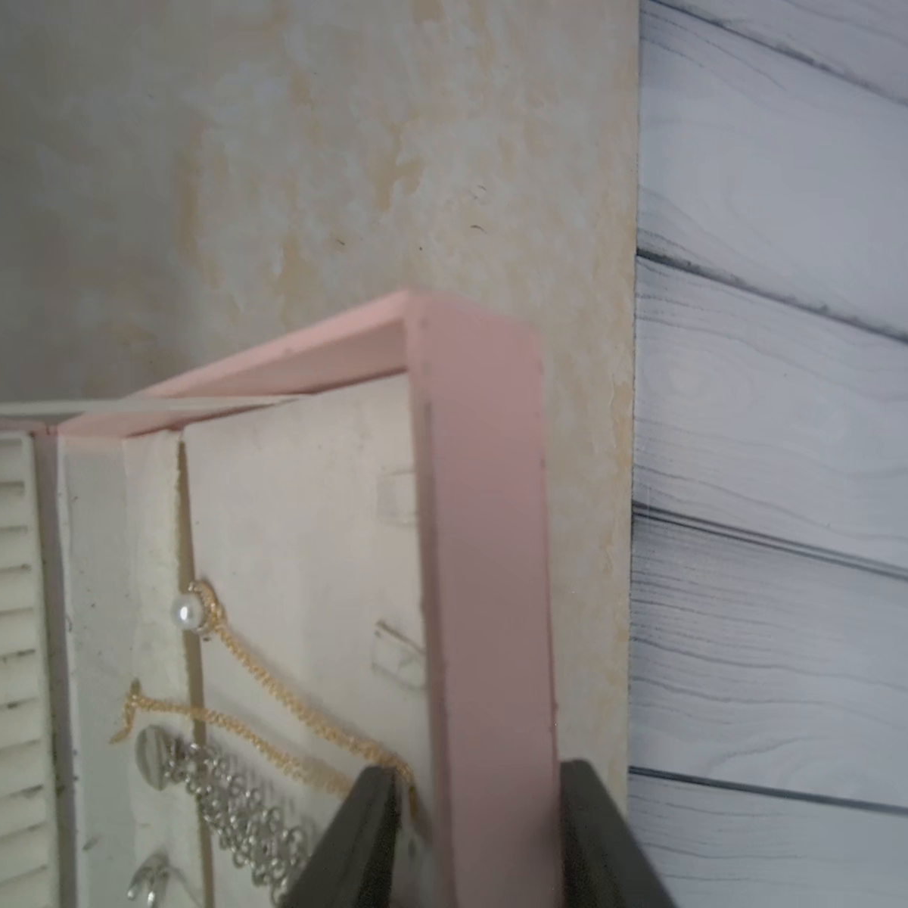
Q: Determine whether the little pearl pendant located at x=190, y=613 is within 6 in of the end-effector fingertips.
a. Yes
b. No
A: a.
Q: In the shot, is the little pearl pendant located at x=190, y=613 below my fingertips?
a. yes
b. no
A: b.
